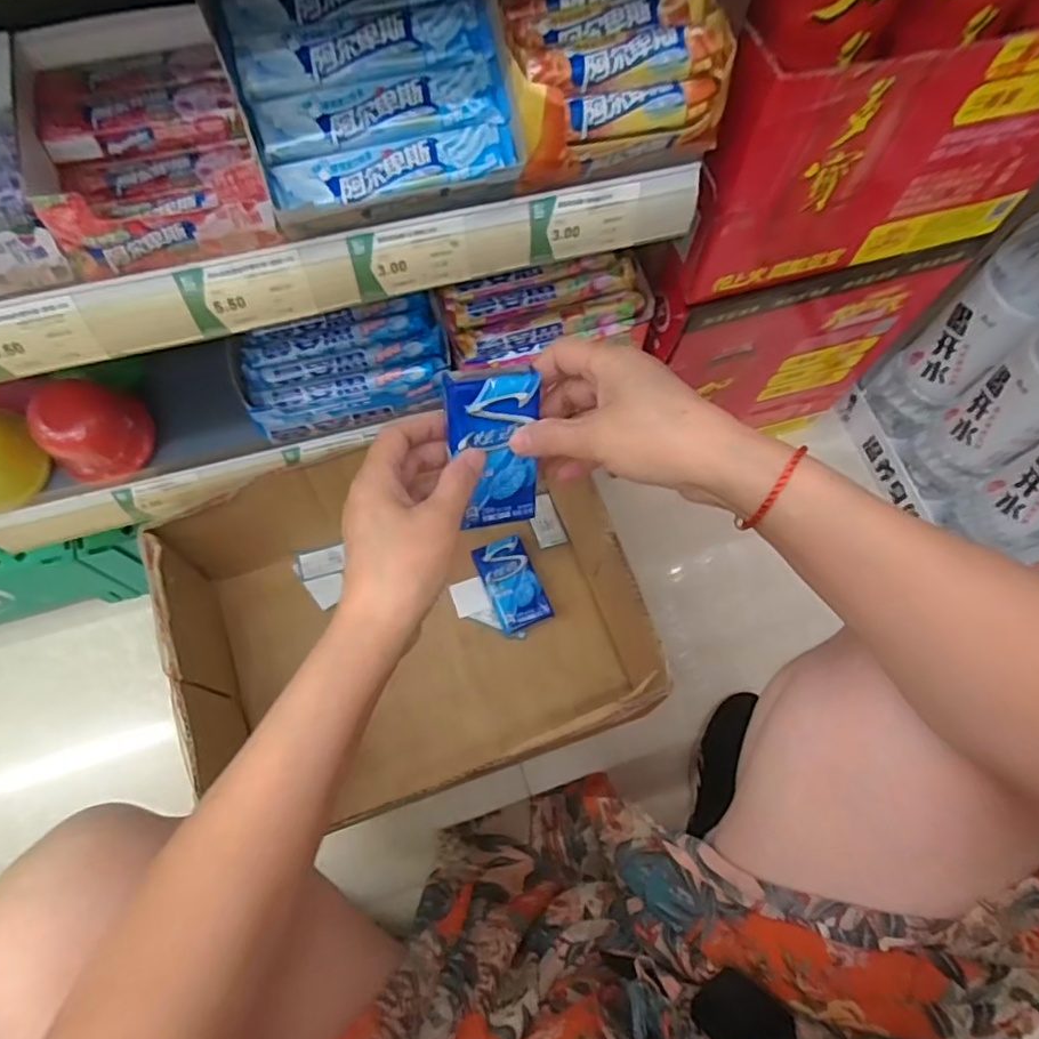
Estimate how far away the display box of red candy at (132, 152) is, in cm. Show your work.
Endpoints: (23, 170), (263, 171)
Actual size ~ 13.3 cm
Size in the image = sqrt((263 - 23)**2 + (171 - 170)**2) = 240 px
Focal length ~ 660 px
Distance = focal length * actual size / size in the image = 660 * 13.3 / 240 = 36.6 cm
